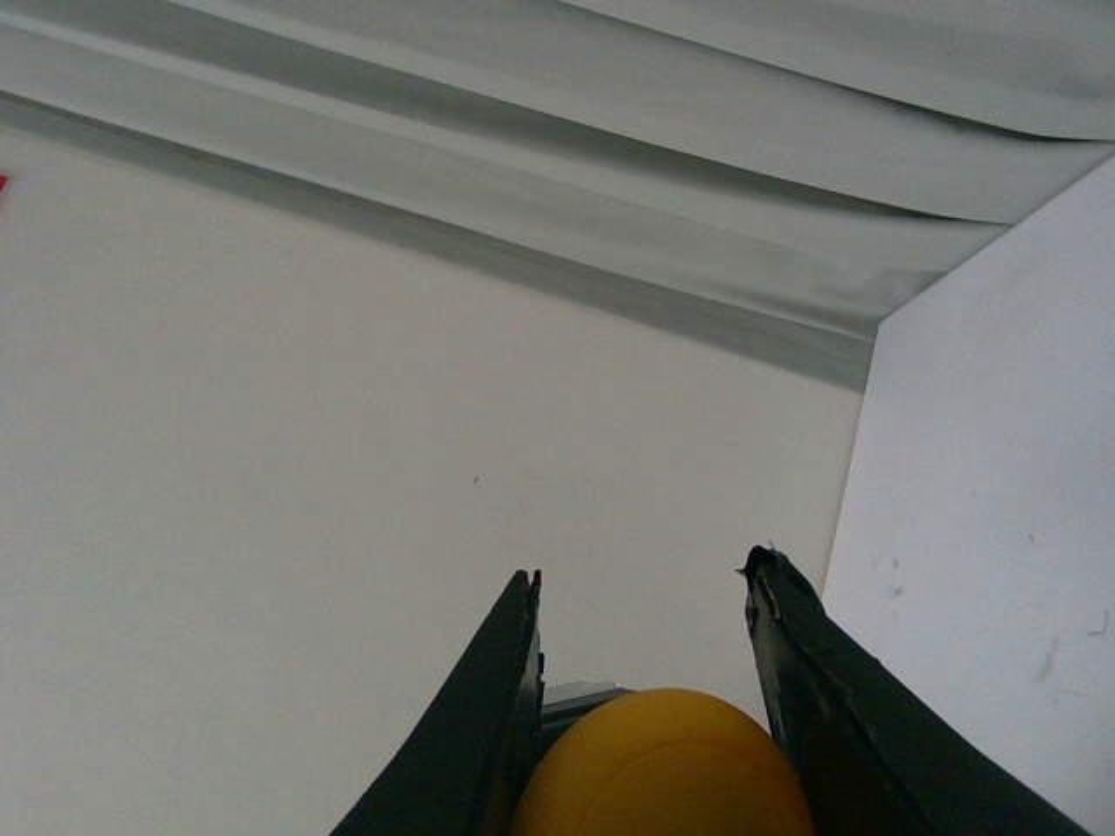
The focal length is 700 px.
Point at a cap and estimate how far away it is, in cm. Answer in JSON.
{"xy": [662, 767], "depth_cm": 7.1}
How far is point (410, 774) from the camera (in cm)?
6.3
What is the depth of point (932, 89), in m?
0.462
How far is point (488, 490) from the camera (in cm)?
80.1
